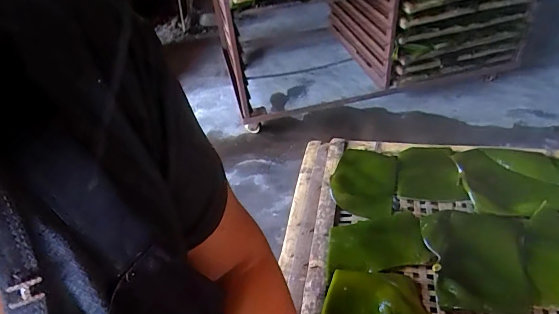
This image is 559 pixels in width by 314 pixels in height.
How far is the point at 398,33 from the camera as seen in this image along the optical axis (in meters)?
2.518

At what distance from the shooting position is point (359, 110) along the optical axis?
284.1 cm

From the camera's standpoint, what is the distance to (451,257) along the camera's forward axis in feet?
2.196

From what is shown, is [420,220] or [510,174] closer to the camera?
[420,220]

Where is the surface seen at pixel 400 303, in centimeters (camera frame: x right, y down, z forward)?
(18.8, 22.7, 59.9)

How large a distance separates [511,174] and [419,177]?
182 mm

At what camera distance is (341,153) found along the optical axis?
88.4 centimetres

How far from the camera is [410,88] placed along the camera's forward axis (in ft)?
9.155

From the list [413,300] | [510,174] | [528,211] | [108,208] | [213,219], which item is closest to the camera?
[108,208]

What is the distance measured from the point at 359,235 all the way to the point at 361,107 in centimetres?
225.8

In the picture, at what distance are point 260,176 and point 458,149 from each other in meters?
1.527

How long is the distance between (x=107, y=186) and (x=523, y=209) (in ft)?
2.361

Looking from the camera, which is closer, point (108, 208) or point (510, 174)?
point (108, 208)

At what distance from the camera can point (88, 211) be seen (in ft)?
0.628

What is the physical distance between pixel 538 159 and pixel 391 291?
1.506 ft

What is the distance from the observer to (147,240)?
0.691 ft

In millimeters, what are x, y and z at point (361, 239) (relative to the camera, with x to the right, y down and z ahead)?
(143, 145, 678)

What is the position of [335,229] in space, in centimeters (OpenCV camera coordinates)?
(10.4, 13.5, 71.8)

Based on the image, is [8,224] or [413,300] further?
[413,300]

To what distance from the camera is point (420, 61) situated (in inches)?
107.34

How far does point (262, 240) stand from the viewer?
399 millimetres

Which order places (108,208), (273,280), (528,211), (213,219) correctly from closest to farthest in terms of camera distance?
(108,208) < (213,219) < (273,280) < (528,211)

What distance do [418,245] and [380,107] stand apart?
7.492 ft
